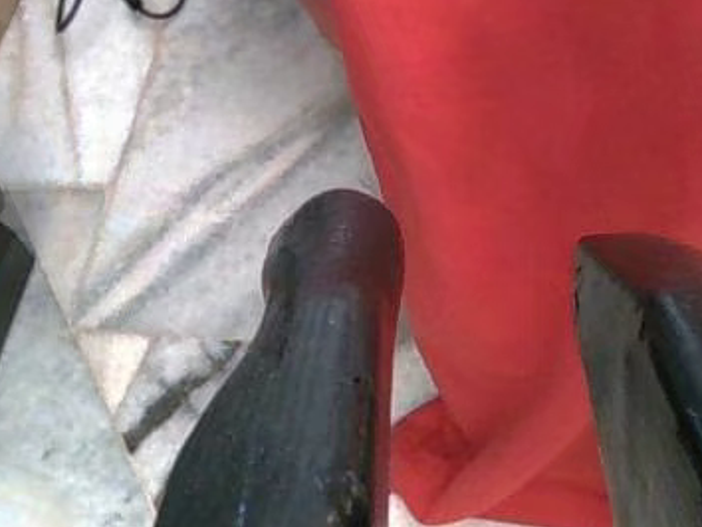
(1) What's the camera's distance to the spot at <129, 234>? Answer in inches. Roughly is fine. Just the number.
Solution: 29
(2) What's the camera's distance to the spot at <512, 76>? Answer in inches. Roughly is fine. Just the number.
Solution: 9
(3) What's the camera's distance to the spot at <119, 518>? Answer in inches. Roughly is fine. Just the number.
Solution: 25
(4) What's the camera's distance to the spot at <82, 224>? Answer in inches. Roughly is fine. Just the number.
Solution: 30
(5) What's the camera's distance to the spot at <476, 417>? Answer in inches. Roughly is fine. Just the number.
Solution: 16
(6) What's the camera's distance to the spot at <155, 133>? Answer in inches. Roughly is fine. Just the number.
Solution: 30
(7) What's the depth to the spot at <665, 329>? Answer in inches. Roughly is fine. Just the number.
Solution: 3
